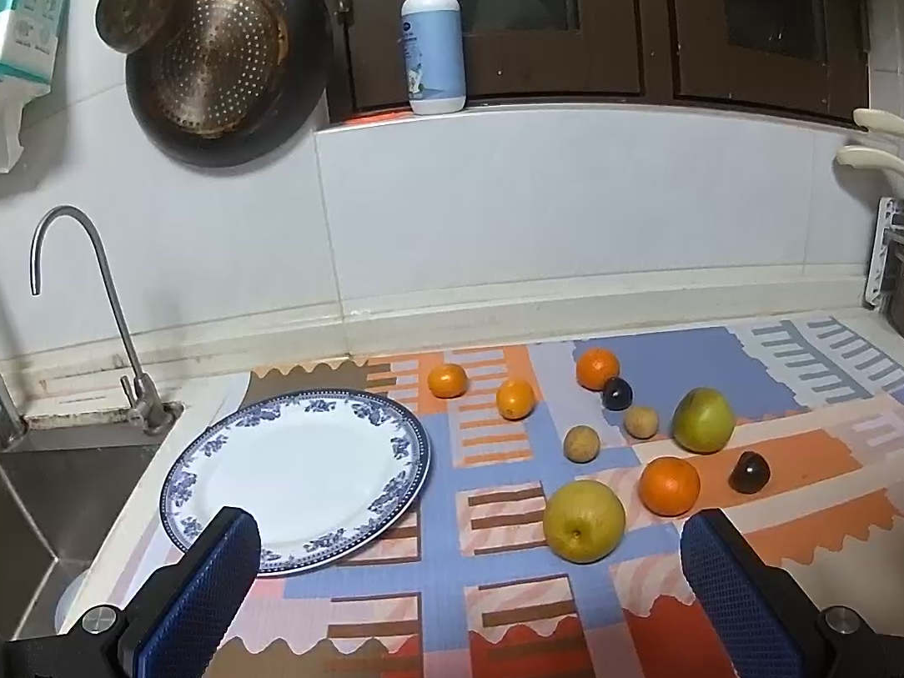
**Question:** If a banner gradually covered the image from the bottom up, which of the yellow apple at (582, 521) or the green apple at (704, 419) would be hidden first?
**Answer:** The yellow apple.

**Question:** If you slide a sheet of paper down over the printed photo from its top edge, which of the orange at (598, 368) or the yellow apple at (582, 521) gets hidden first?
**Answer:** The orange.

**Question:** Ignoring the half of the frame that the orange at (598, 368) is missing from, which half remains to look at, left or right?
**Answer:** Right.

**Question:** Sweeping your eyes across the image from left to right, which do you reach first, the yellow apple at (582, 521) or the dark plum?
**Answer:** The yellow apple.

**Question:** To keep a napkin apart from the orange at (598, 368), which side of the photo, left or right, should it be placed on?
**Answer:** Left.

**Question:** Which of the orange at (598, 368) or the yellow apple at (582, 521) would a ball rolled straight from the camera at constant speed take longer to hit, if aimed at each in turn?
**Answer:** The orange.

